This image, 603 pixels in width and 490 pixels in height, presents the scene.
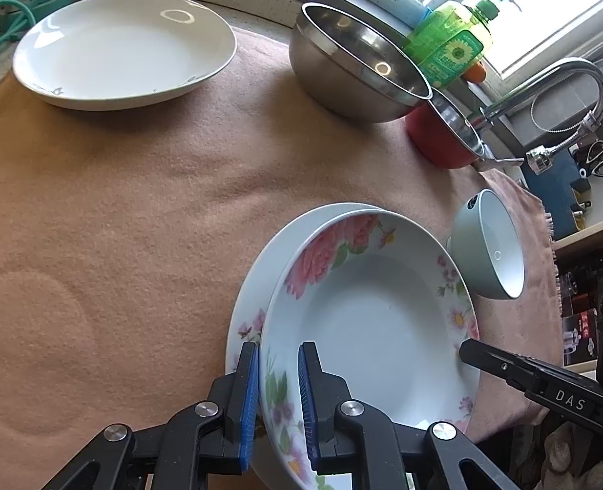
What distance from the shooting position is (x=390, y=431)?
0.208ft

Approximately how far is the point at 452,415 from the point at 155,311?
0.628ft

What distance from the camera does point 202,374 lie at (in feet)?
0.422

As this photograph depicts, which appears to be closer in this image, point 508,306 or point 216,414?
point 216,414

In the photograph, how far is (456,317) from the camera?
0.610 ft

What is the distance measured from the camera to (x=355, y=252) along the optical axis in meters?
0.162

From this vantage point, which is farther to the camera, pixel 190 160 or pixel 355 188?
pixel 355 188

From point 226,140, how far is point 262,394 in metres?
0.151

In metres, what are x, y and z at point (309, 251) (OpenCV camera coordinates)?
(0.004, 0.003, 0.134)

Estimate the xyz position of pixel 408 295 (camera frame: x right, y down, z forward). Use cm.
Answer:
(7.1, 3.1, 18.6)

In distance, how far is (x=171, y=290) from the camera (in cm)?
13.6

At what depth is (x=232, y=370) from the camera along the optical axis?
10.9cm

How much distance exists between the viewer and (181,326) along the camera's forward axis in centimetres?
13.2

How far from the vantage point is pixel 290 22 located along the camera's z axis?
0.349 metres

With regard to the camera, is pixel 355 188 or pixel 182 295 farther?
pixel 355 188

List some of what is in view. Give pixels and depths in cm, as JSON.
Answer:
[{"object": "peach cloth", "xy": [114, 222], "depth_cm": 13.2}]

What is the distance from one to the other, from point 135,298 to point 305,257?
0.270 feet

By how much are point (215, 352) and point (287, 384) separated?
4.0 centimetres
